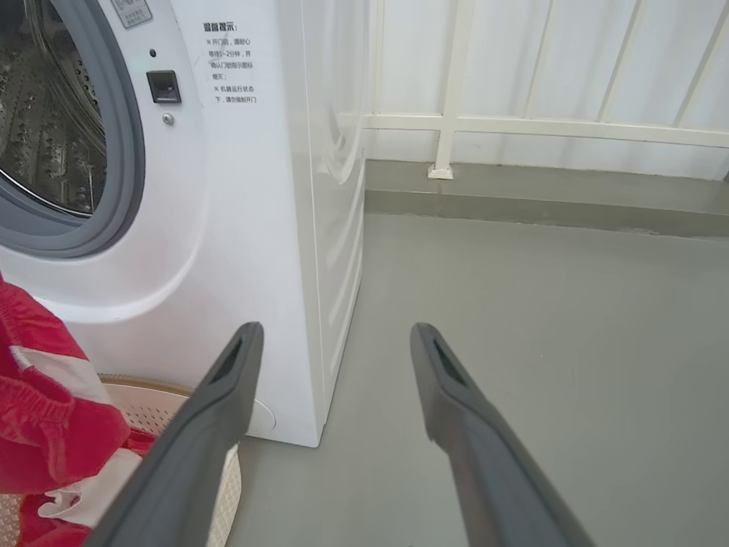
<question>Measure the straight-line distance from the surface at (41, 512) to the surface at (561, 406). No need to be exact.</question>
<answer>73 cm</answer>
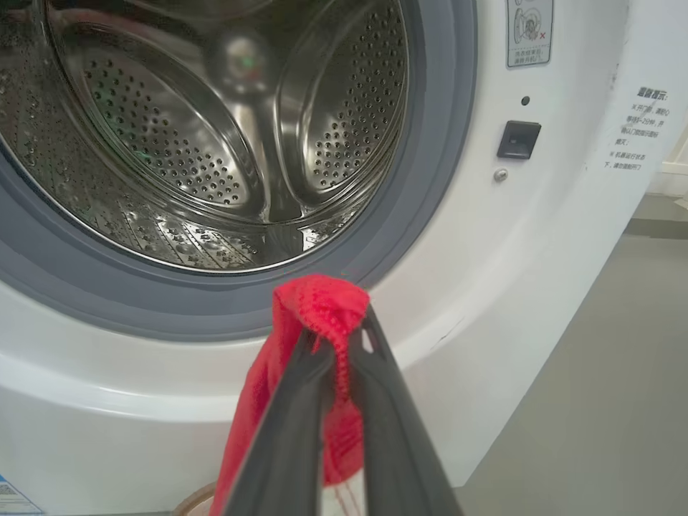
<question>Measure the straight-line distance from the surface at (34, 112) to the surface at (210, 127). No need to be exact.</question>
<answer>22 cm</answer>
